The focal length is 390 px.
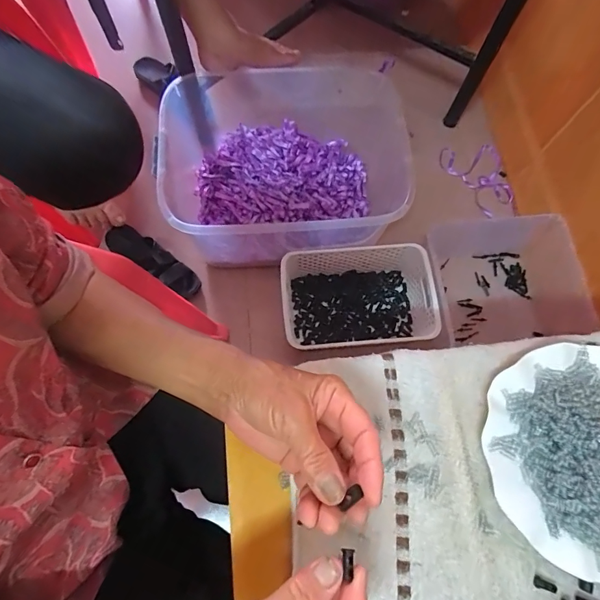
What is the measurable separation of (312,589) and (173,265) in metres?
0.74

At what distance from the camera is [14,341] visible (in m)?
0.28

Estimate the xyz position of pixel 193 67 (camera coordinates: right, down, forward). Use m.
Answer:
(-0.208, -0.454, 0.771)

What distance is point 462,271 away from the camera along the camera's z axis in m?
0.94

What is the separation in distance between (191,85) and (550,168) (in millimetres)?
871

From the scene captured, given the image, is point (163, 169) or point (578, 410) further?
point (163, 169)

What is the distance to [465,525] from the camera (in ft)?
1.07

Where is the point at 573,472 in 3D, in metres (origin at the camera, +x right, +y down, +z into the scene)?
(0.223, 0.141, 0.322)

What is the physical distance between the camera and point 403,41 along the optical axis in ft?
3.40

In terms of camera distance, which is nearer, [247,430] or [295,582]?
[295,582]

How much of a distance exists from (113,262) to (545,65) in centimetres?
99.4

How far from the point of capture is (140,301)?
0.37 metres

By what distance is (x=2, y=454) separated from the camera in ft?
0.94

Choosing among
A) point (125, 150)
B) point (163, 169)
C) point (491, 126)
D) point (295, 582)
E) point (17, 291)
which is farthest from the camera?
point (491, 126)

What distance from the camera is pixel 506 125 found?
99.6 cm

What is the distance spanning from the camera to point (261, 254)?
0.83 m

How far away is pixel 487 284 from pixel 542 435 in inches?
24.99

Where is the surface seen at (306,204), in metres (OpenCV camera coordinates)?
(0.014, -0.209, 0.866)

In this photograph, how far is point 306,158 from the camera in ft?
2.89

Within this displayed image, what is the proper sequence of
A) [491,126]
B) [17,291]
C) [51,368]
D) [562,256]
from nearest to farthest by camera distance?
[17,291]
[51,368]
[562,256]
[491,126]

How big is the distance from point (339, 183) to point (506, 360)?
63.6 cm

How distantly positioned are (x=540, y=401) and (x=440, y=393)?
84 millimetres
